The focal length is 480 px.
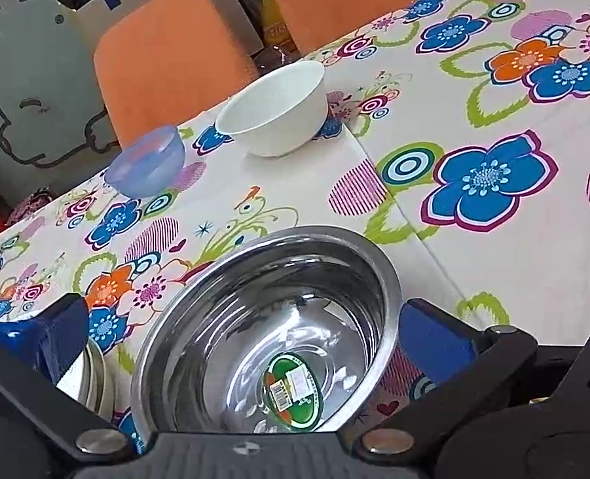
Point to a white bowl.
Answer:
[276,110]

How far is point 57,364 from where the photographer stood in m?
0.105

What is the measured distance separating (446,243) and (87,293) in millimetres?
327

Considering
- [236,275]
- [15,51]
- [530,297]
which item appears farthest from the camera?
[15,51]

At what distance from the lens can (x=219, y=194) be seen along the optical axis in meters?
0.449

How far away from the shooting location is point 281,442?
0.198 ft

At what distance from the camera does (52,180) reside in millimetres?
1706

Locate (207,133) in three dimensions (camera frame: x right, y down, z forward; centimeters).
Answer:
(-10.4, -12.7, 57.2)

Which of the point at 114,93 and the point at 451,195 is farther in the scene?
the point at 114,93

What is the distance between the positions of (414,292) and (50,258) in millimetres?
457

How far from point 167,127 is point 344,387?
1.283 ft

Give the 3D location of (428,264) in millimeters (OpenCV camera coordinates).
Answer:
(75, 15, 268)

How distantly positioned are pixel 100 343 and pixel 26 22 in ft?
4.785

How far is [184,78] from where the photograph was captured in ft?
3.253

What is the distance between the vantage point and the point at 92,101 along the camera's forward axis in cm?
154.9

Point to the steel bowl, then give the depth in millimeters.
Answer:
(269,329), 284 millimeters

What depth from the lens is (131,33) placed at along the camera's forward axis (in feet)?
3.195

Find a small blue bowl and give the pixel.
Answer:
[148, 159]

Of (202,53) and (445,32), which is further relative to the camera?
(202,53)

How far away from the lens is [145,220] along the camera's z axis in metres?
0.485
